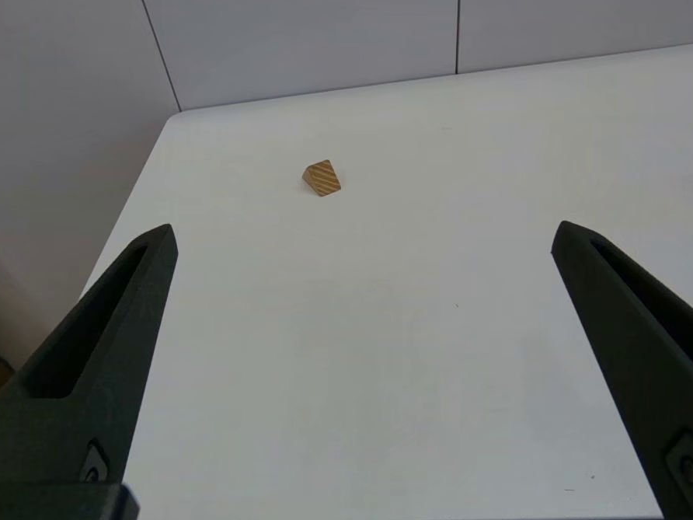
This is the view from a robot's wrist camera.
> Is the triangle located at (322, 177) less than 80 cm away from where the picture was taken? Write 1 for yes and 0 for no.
1
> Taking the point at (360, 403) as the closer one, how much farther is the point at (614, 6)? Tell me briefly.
Something like 32.4 cm.
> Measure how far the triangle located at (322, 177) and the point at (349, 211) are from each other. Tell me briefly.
~5.4 cm
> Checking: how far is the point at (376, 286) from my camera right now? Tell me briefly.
The depth is 41.0 cm.
